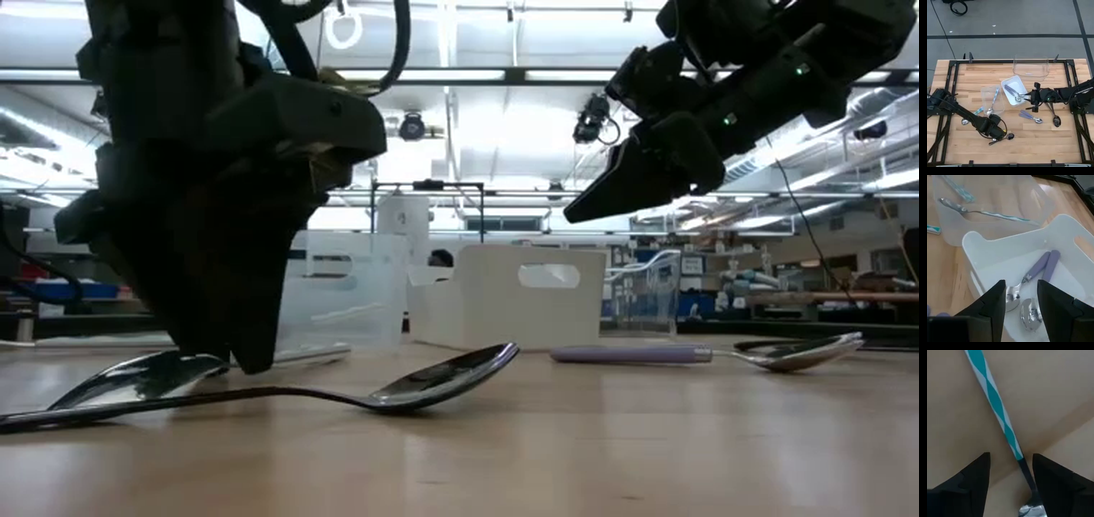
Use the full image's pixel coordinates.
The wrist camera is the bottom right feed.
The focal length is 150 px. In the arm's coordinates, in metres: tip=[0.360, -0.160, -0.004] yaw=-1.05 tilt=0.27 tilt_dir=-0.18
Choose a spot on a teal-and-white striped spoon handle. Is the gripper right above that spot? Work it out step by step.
Teal-and-white striped spoon handle: at (991, 401)
Where the gripper would land: (1012, 460)
Error right in the image ≈ -0.016 m
Error up in the image ≈ 0.043 m
Image right, in the arm's axes = (cos(yaw), sin(yaw)) = (cos(-1.05), sin(-1.05)) = (0.498, -0.867)
Image up, in the arm's axes = (-sin(yaw), cos(yaw)) = (0.867, 0.498)
Move = error right × image right + error up × image up = -0.016 × (0.498, -0.867) + 0.043 × (0.867, 0.498) = (0.029, 0.035) m
Goal = tip + move = (0.360, -0.160) + (0.029, 0.035) = (0.389, -0.125) m
Distance to move = √(0.029² + 0.035²) = 0.045 m
Lined up (within 0.02 m)? 0.045 ≥ 0.02, so no
